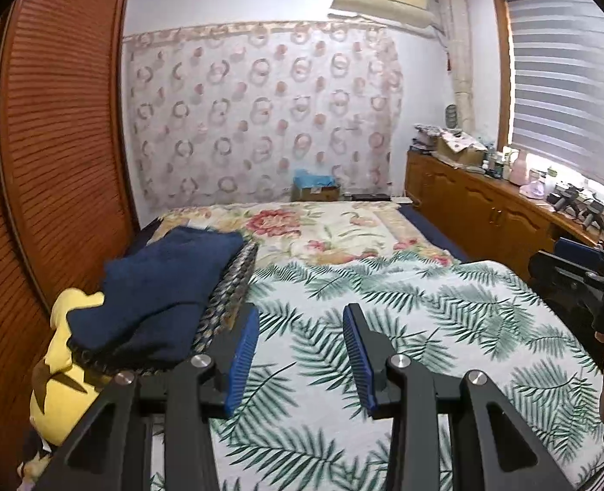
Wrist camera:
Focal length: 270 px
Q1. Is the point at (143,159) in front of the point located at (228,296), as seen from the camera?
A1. no

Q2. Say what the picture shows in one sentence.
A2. The picture shows black robot grippers in front of a bed with leaf-print fabric, with folded dark blue cloth to the left and a cluttered wooden cabinet to the right.

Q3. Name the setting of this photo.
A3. It is a bedroom.

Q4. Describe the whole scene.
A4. Black gripper arms with blue inner pads reach in over a bed with a white cover printed with green leaves, and a floral fabric lies further back. Folded dark blue cloth and a yellow plush toy are on the left, beside a brown slatted panel. A wooden cabinet with assorted items on top runs along the right under a window with a striped blind, and a patterned curtain hangs at the back.

